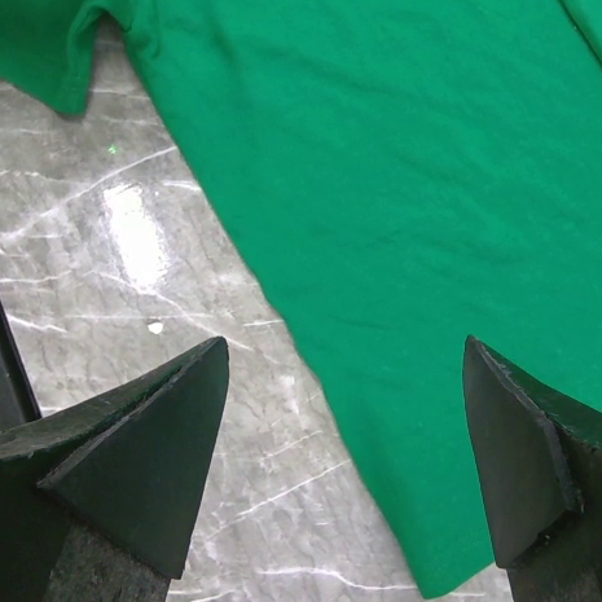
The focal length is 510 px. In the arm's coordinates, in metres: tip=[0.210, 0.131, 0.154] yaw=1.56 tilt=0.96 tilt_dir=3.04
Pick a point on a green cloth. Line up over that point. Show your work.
Green cloth: pixel (519, 165)
Where the gripper would land: (324, 341)
Offset right in the picture ≈ 0.119 m
Offset up in the picture ≈ 0.107 m
Picture right, in the arm's axes = (cos(yaw), sin(yaw)) = (cos(1.56), sin(1.56)) = (0.011, 1.000)
Picture up, in the arm's axes = (-sin(yaw), cos(yaw)) = (-1.000, 0.011)
Move = offset right · picture right + offset up · picture up = 0.119 · (0.011, 1.000) + 0.107 · (-1.000, 0.011) = (-0.106, 0.120) m
Target = tip + move = (0.210, 0.131) + (-0.106, 0.120) = (0.104, 0.251) m
Length of the move = √((-0.106)² + 0.120²) = 0.160 m
Lined up before the move (within 0.02 m)? 0.160 ≥ 0.02, so no
